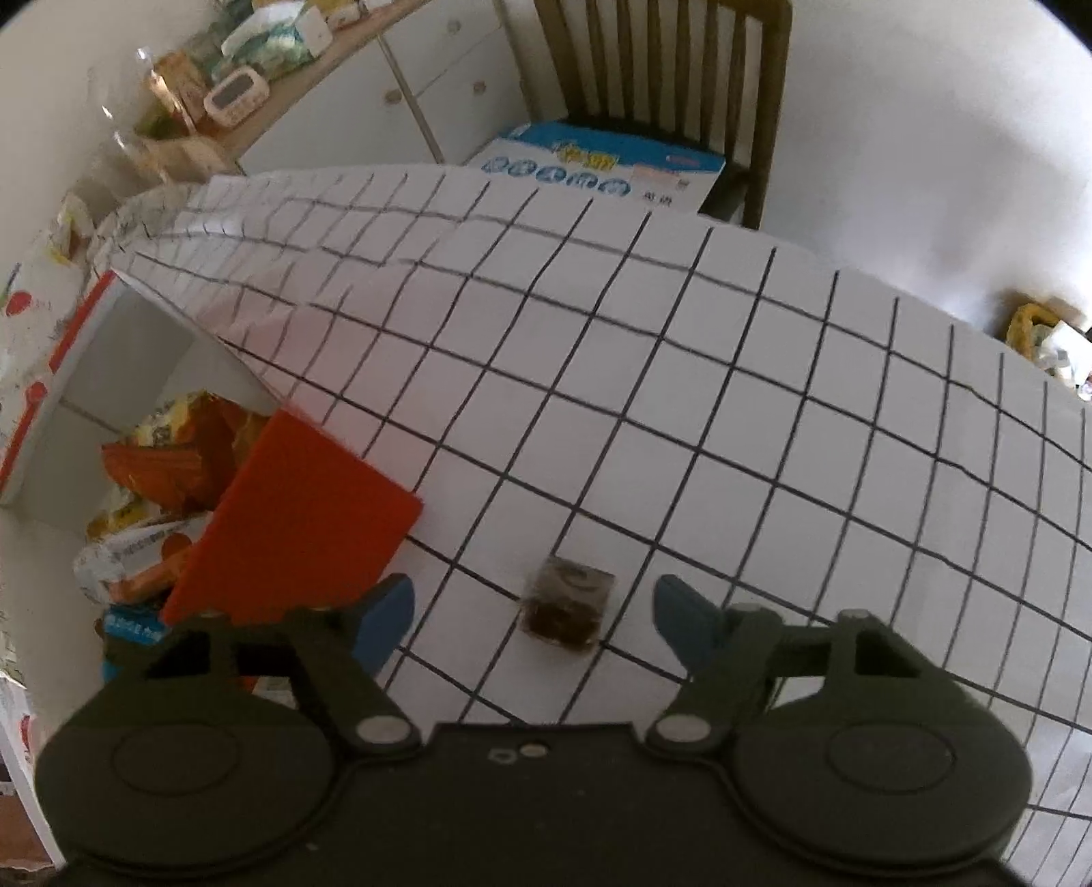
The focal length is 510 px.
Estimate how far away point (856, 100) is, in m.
0.521
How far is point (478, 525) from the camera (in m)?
0.226
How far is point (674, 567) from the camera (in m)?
0.201
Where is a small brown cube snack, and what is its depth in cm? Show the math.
Location: (566, 602)
Edges: (552, 642), (579, 563)
Span in the image = sqrt((579 - 552)^2 + (642 - 563)^2) = 83 px
Actual span ≈ 3.2 cm
Depth = focal length * actual span / span in the image = 510 * 3.2 / 83 = 19.7 cm
